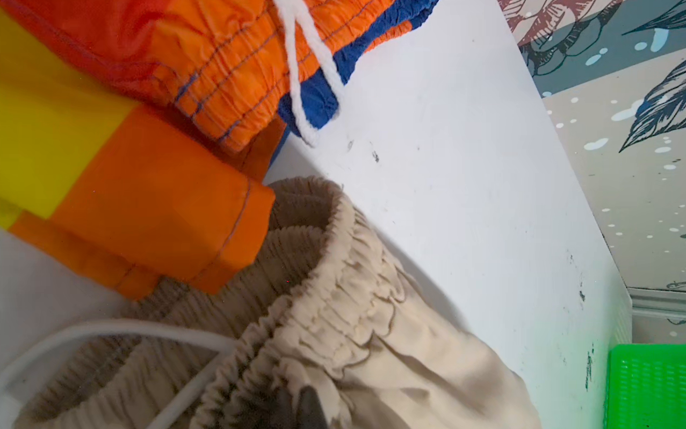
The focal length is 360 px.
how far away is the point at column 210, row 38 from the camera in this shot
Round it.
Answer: 0.10 meters
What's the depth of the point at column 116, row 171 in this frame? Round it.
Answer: 0.08 meters
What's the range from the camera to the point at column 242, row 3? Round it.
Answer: 0.10 meters
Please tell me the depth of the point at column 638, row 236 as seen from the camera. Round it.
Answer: 0.73 meters
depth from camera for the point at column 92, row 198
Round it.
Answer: 0.08 meters
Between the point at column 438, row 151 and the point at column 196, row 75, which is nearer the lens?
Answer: the point at column 196, row 75
